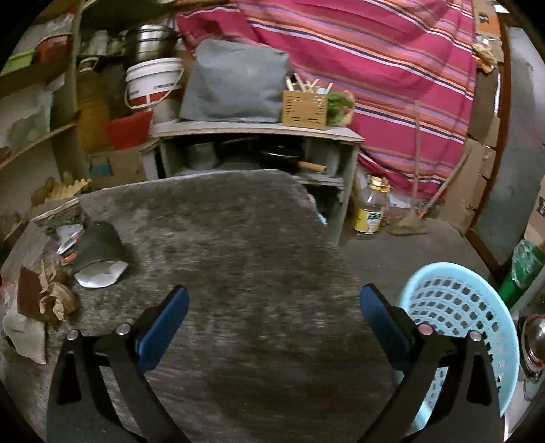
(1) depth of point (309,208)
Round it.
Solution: About 13 in
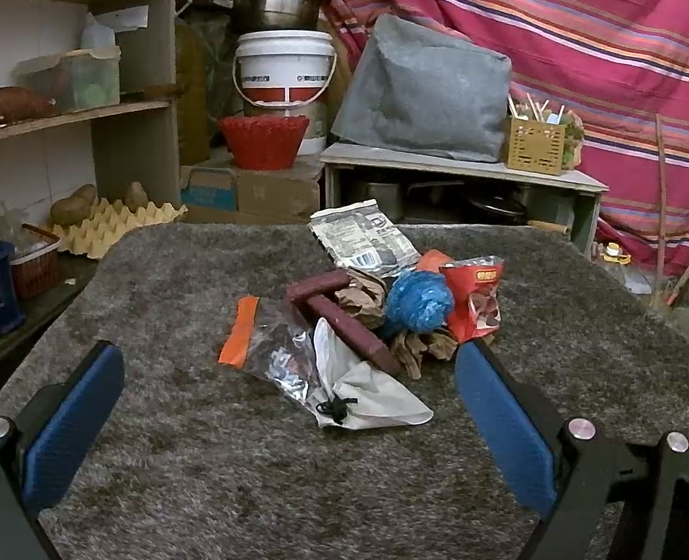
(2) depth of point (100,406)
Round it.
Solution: About 3 in
